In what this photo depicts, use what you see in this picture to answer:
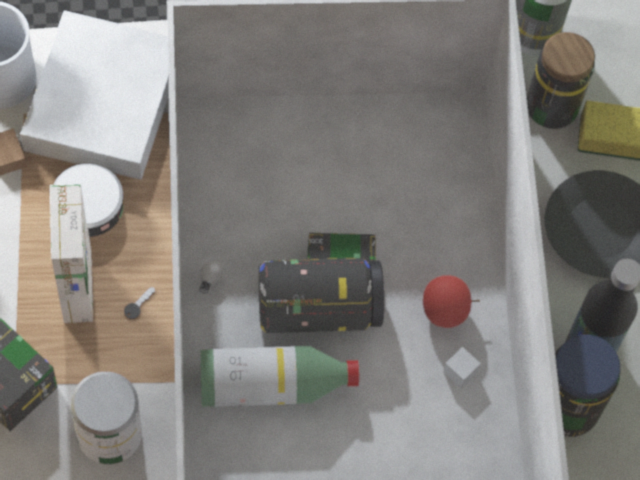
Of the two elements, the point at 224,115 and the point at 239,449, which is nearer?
the point at 239,449

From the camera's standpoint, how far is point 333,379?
6.972 feet

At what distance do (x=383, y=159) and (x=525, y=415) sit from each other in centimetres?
38.3

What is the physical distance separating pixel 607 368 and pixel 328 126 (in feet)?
1.616

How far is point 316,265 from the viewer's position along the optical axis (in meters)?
2.149

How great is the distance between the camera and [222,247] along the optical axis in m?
2.239

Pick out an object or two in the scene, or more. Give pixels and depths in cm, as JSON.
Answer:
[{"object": "key", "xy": [136, 306], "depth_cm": 220.1}, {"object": "block", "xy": [461, 367], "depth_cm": 215.9}]

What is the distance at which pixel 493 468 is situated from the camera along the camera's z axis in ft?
7.022

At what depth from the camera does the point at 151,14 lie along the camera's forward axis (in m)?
3.466

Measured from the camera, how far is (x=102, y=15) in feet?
11.350

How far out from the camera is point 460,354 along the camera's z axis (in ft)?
7.107

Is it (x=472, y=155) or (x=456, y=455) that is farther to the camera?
(x=472, y=155)

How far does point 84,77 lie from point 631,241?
69.7 cm

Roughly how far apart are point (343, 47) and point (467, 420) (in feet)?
1.533

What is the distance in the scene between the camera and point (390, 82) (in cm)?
231.4

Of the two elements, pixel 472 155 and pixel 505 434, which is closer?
pixel 505 434

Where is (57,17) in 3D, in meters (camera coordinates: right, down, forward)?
(-0.486, -0.412, 3.453)

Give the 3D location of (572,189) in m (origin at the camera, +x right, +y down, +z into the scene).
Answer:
(0.310, -0.062, 2.286)
